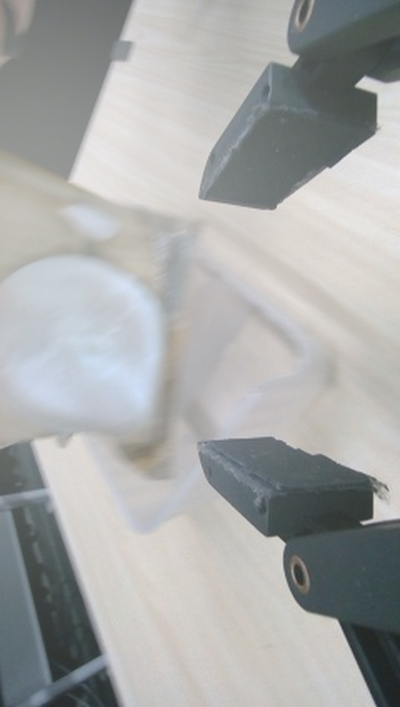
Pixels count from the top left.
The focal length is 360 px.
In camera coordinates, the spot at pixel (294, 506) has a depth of 66 millimeters.
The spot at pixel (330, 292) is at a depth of 236 millimeters.
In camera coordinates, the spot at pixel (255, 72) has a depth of 299 millimeters.
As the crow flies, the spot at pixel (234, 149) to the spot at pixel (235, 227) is 230 millimeters.
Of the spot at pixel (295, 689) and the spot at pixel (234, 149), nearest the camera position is the spot at pixel (234, 149).
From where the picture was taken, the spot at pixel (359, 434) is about 216 millimeters away.
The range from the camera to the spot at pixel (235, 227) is 299 millimeters.
